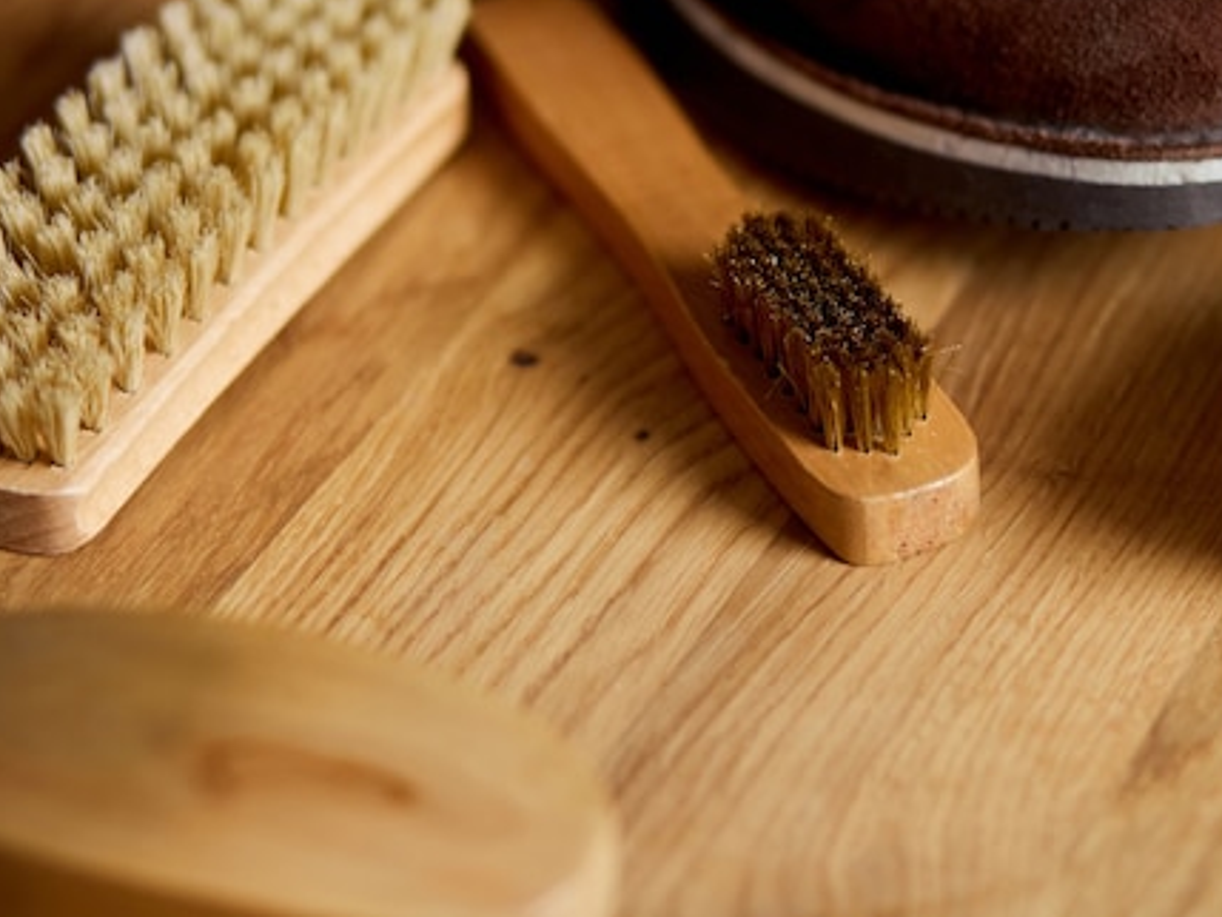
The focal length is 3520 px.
- the dark brown bristle at (x=824, y=328) depth value: 50cm.
